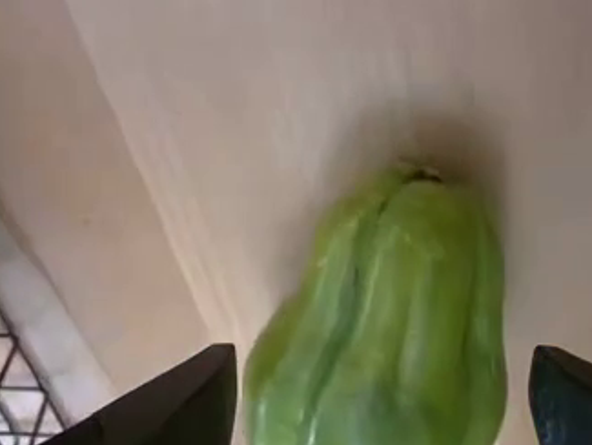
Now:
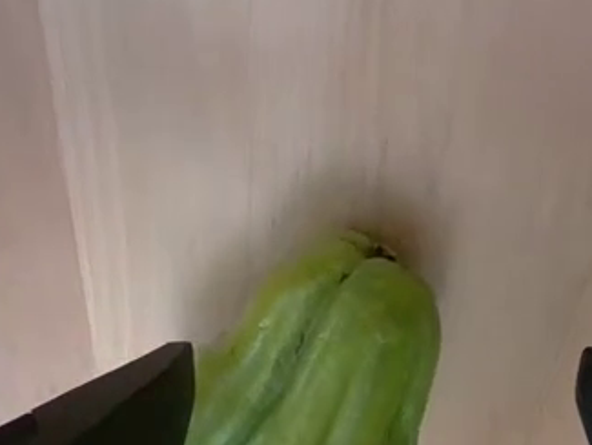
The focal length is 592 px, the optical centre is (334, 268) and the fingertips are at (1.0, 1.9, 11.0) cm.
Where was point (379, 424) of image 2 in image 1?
[451, 339]
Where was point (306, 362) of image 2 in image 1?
[365, 292]
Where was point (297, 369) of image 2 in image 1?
[359, 300]
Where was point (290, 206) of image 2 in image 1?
[335, 154]
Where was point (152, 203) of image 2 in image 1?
[213, 179]
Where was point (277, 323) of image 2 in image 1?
[333, 261]
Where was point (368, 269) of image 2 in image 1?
[406, 193]
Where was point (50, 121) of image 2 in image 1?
[114, 127]
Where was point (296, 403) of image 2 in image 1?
[363, 332]
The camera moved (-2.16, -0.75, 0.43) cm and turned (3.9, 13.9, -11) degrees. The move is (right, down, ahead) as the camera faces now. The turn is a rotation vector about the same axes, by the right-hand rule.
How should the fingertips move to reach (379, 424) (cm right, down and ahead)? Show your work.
Match in image 1: (451, 339)
Lens distortion: small
Corrected for the turn = (451, 339) rotated by (-3.9, -13.9, 11) degrees = (288, 386)
Disparity in x = 288 − 379 = -91 px
Pixels from centre = 288 − 334 = -46 px
Depth = (focal length × move right − pixels from centre × move ahead) ÷ disparity = (592 × (-2.16) − (-46) × 0.43) ÷ (-91) = (-1278.72 − (-19.78)) ÷ (-91) = -1258.94 ÷ (-91) = 13.8 cm
Right of the camera = (x − centre x) × depth ÷ focal length = (379 − 334) × 13.8 ÷ 592 = 1.0 cm
Down from the camera = (y − centre y) × depth ÷ focal length = (424 − 268) × 13.8 ÷ 592 = 3.6 cm
From the fingertips = (right, down, depth) − fingertips = (1.0, 3.6, 13.8) − (1.0, 1.9, 11.0) = (0.0, 1.7, 2.8) cm
Would the fingertips close on that exact spot? no
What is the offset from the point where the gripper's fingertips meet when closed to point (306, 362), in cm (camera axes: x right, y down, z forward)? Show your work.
Match in image 1: (365, 292)
Lens distortion: small
Corrected for the turn = (365, 292) rotated by (-3.9, -13.9, 11) degrees = (211, 325)
Disparity in x = 211 − 306 = -95 px
Pixels from centre = 211 − 334 = -123 px
Depth = (focal length × move right − pixels from centre × move ahead) ÷ disparity = (592 × (-2.16) − (-123) × 0.43) ÷ (-95) = (-1278.72 − (-52.89)) ÷ (-95) = -1225.83 ÷ (-95) = 12.9 cm
Right of the camera = (x − centre x) × depth ÷ focal length = (306 − 334) × 12.9 ÷ 592 = -0.6 cm
Down from the camera = (y − centre y) × depth ÷ focal length = (362 − 268) × 12.9 ÷ 592 = 2.0 cm
From the fingertips = (right, down, depth) − fingertips = (-0.6, 2.0, 12.9) − (1.0, 1.9, 11.0) = (-1.6, 0.1, 1.9) cm
Would the fingertips close on that exact spot? no
